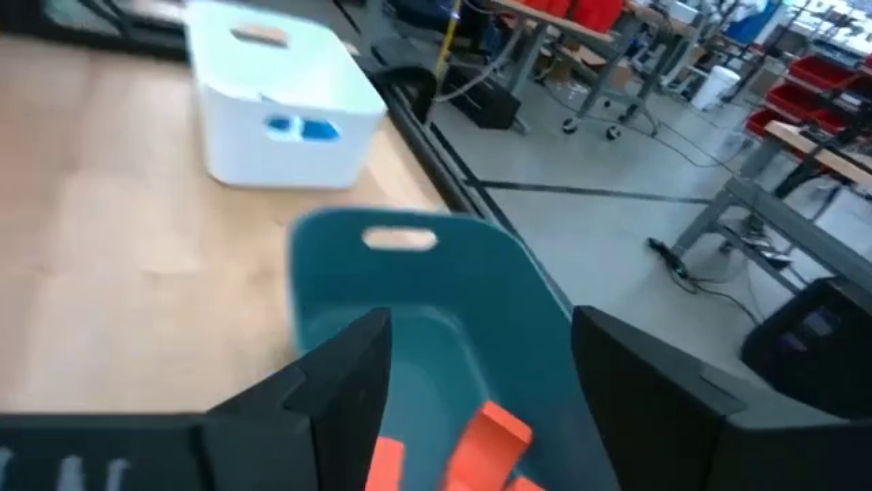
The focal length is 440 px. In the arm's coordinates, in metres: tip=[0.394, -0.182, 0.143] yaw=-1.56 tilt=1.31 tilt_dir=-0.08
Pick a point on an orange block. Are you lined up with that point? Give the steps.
Orange block: at (497, 435)
Going straight down, the gripper lands: below the image
Gap right in the image ≈ 0.066 m
Gap up in the image ≈ 0.050 m
Image right, in the arm's axes = (cos(yaw), sin(yaw)) = (cos(-1.56), sin(-1.56)) = (0.011, -1.000)
Image up, in the arm's axes = (-sin(yaw), cos(yaw)) = (1.000, 0.011)
Move = gap right * image right + gap up * image up = 0.066 * (0.011, -1.000) + 0.050 * (1.000, 0.011) = (0.051, -0.065) m
New position = tip + move = (0.394, -0.182) + (0.051, -0.065) = (0.445, -0.247) m
Distance to move = sqrt(0.051^2 + (-0.065)^2) = 0.083 m
Lined up (within 0.02 m)? 0.083 >= 0.02, so no
